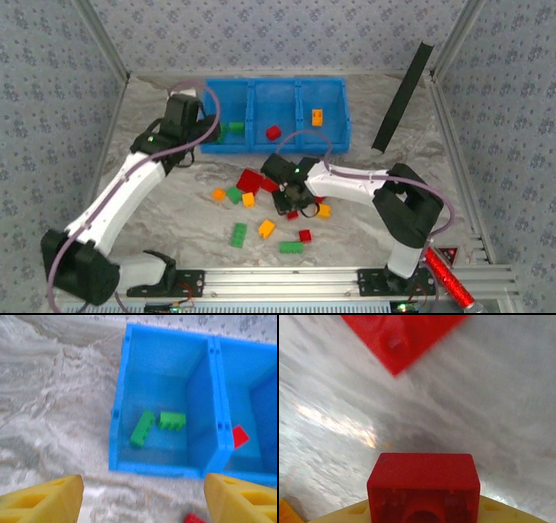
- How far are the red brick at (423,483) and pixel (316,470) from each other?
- Best guess: 6.8 centimeters.
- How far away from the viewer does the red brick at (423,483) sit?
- 6.7 centimeters, roughly.
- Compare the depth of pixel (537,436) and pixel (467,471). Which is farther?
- Pixel (537,436) is farther.
